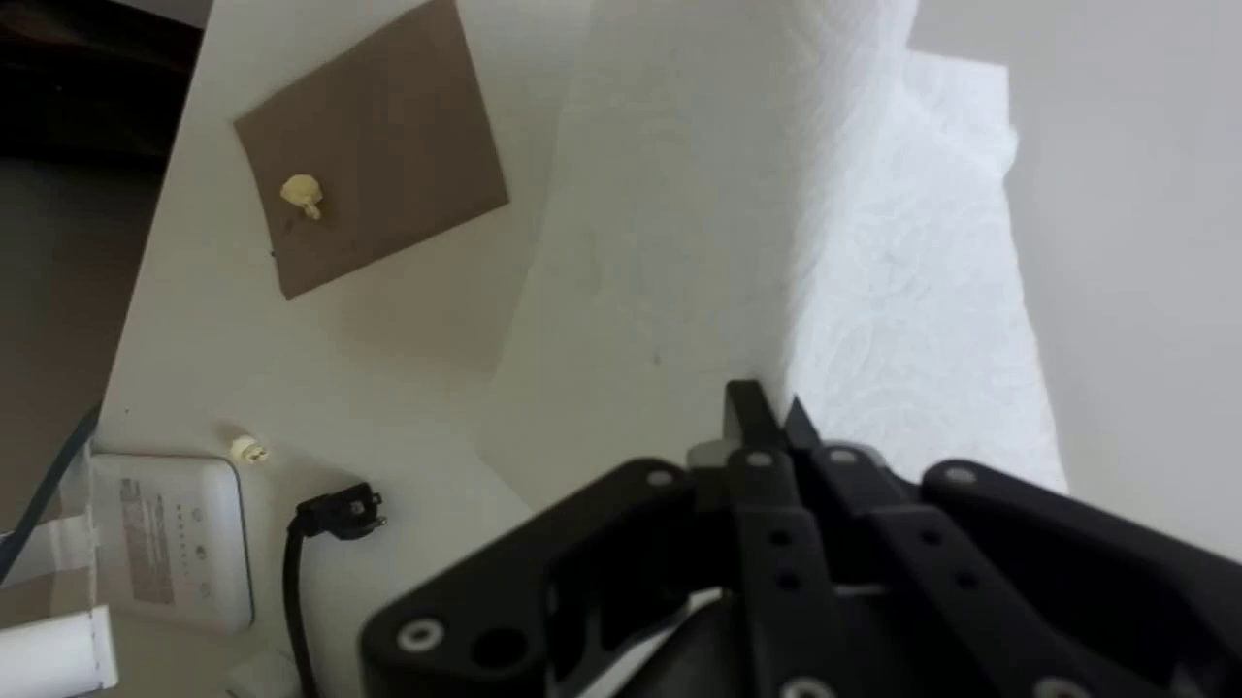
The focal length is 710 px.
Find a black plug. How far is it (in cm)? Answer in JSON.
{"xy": [342, 512], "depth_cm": 38.0}
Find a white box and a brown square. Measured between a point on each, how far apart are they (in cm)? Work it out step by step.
White box: at (179, 543), depth ≈ 46.8 cm
Brown square: at (388, 145), depth ≈ 36.1 cm
Offset in the image plane ≈ 28.8 cm
Depth offset = 46.8 − 36.1 = 10.7 cm
Total distance = √(offset in the image plane² + depth offset²) = √(28.8² + 10.7²) = 30.7 cm
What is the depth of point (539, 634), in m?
0.088
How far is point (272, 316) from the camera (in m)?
0.418
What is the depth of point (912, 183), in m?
0.232
